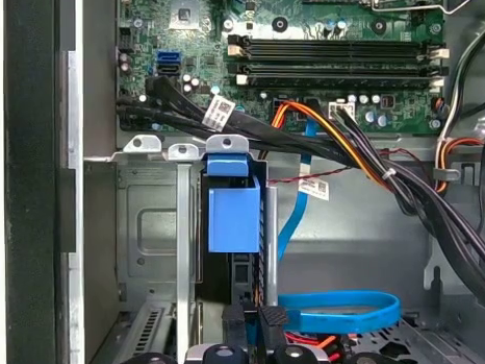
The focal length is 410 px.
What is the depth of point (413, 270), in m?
0.33
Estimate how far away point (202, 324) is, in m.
0.17
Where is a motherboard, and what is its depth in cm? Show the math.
Pixel: (245, 6)
Edge pixels: (119, 22), (442, 22)
Span in the image = 442 − 119 = 323 px
Physical span ≈ 24.4 cm
Depth = focal length × physical span / span in the image = 410 × 24.4 / 323 = 31.0 cm
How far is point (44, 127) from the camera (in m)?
0.15
